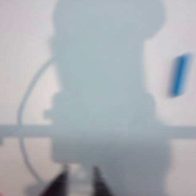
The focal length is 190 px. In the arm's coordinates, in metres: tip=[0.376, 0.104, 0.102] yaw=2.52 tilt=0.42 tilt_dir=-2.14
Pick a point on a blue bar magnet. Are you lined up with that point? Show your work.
Blue bar magnet: at (180, 74)
Where the gripper would land: (90, 130)
Error right in the image ~ 0.072 m
Error up in the image ~ 0.049 m
Image right, in the arm's axes = (cos(yaw), sin(yaw)) = (cos(2.52), sin(2.52)) = (-0.813, 0.582)
Image up, in the arm's axes = (-sin(yaw), cos(yaw)) = (-0.582, -0.813)
Move = error right * image right + error up * image up = 0.072 * (-0.813, 0.582) + 0.049 * (-0.582, -0.813) = (-0.087, 0.002) m
Goal = tip + move = (0.376, 0.104) + (-0.087, 0.002) = (0.289, 0.106) m
Distance to move = sqrt((-0.087)**2 + 0.002**2) = 0.087 m
Lined up (within 0.02 m)? 0.087 >= 0.02, so no
